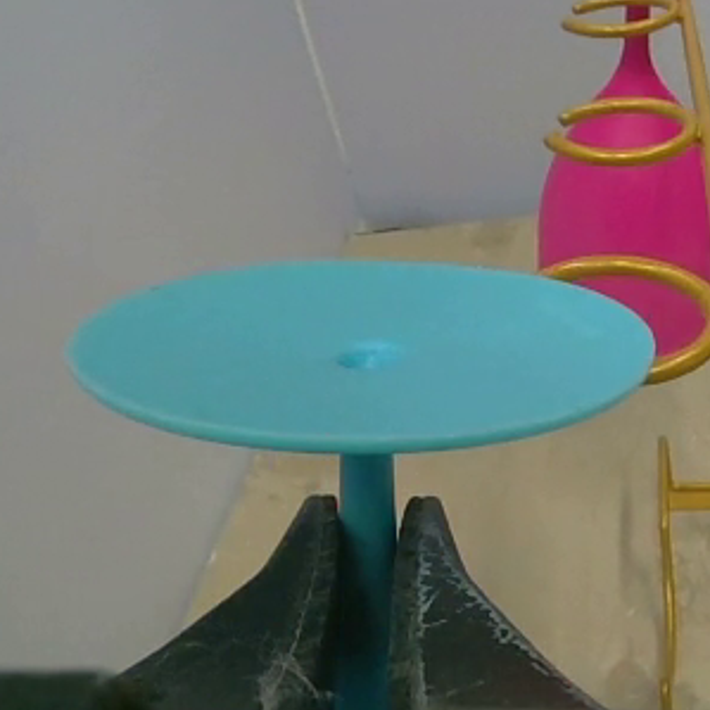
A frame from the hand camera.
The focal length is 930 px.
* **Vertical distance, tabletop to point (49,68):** 29.8cm
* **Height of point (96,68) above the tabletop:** 28.2cm
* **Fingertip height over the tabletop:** 31.7cm
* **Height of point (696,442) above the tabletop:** 0.0cm
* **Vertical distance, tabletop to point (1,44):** 32.2cm
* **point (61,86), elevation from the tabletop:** 28.7cm
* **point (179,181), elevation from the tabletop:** 18.9cm
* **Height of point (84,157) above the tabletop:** 24.8cm
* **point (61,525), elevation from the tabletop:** 11.7cm
